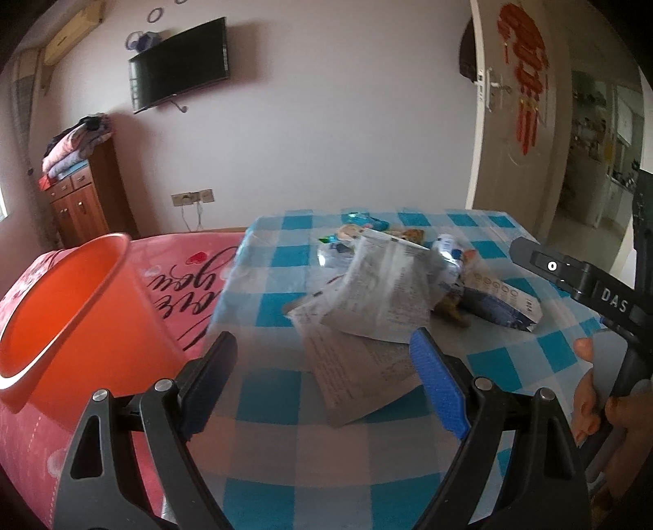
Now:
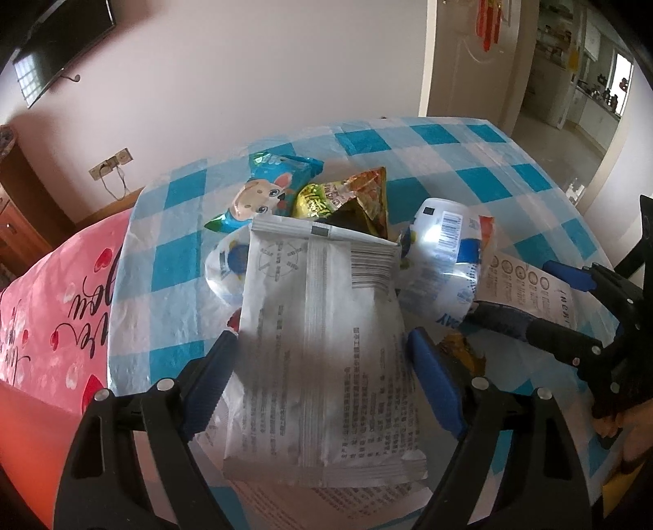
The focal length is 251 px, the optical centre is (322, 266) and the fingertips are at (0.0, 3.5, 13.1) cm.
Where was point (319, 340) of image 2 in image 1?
[386, 270]
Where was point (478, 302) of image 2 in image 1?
[464, 287]
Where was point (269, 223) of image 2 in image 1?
[371, 233]
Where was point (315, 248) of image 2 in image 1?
[391, 243]
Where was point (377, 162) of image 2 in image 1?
[420, 228]
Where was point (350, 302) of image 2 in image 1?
[403, 260]
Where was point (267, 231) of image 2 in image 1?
[366, 235]
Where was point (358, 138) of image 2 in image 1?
[412, 217]
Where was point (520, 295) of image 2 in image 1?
[493, 293]
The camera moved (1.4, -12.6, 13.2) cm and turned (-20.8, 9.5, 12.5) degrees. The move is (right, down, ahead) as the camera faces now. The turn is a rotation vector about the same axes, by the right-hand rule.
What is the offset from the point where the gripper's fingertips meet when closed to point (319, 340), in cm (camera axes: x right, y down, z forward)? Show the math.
In image 1: (386, 270)
Lens distortion: small
Without the rotation = (386, 270) rotated by (20.8, -9.5, -12.5) degrees = (335, 167)
Disparity in y = 167 - 340 = -173 px
Pixels from centre = 167 - 266 = -99 px
Depth = (focal length * move down - pixels from centre * move ahead) / disparity = (251 * (-12.6) - (-99) * 13.2) / (-173) = (-3162.6 - (-1306.8)) / (-173) = -1855.8 / (-173) = 10.7 cm
Right of the camera = (x - centre x) * depth / focal length = (319 - 322) * 10.7 / 251 = -0.1 cm
Down from the camera = (y - centre y) * depth / focal length = (340 - 266) * 10.7 / 251 = 3.2 cm
Offset = (right, down, depth) - fingertips = (-0.1, 3.2, 10.7) - (0.0, 3.5, 13.1) = (-0.1, -0.3, -2.4) cm
Between the fingers? yes
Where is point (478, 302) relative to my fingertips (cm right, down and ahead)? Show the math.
In image 1: (464, 287)
Lens distortion: noticeable, but triangulation still works here
Without the rotation = (464, 287) rotated by (20.8, -9.5, -12.5) degrees = (411, 170)
Disparity in y = 170 - 302 = -132 px
Pixels from centre = 170 - 266 = -96 px
Depth = (focal length * move down - pixels from centre * move ahead) / disparity = (251 * (-12.6) - (-96) * 13.2) / (-132) = (-3162.6 - (-1267.2)) / (-132) = -1895.4 / (-132) = 14.4 cm
Right of the camera: about 10.5 cm
Down from the camera: about 2.4 cm
Offset = (right, down, depth) - fingertips = (10.5, 2.4, 14.4) - (0.0, 3.5, 13.1) = (10.5, -1.1, 1.3) cm
Between the fingers? no
